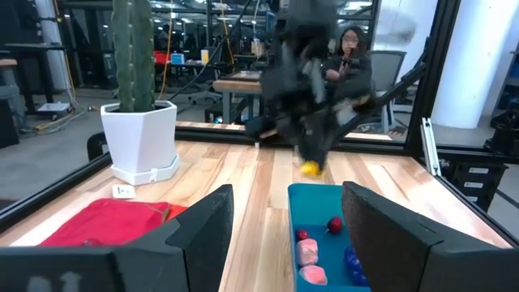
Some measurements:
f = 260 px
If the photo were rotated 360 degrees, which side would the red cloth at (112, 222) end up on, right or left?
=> Left
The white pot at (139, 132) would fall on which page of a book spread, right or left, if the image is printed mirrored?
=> Right
